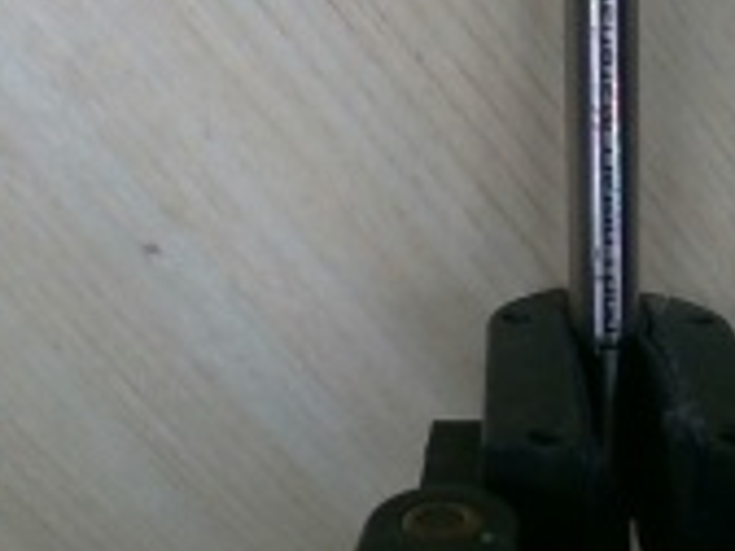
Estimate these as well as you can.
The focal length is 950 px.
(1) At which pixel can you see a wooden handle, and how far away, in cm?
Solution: This photo doesn't show any wooden handle.
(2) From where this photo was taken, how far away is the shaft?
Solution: 8.0 cm.
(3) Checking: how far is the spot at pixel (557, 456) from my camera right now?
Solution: Maybe 7.1 cm.
